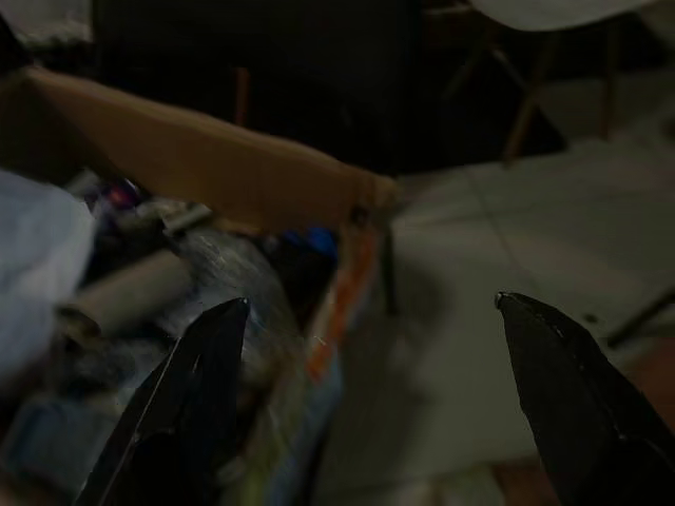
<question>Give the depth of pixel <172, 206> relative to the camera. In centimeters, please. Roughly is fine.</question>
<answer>approx. 47 centimeters</answer>
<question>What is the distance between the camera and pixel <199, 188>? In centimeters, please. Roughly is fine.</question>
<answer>approx. 47 centimeters</answer>
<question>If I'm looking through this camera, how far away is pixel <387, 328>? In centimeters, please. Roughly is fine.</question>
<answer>approx. 90 centimeters</answer>
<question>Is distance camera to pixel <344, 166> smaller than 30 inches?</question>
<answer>yep</answer>
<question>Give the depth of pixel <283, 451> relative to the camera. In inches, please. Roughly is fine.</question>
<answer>approx. 10 inches</answer>
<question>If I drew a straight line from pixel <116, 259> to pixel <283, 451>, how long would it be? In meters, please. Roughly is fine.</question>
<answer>approx. 0.22 meters</answer>
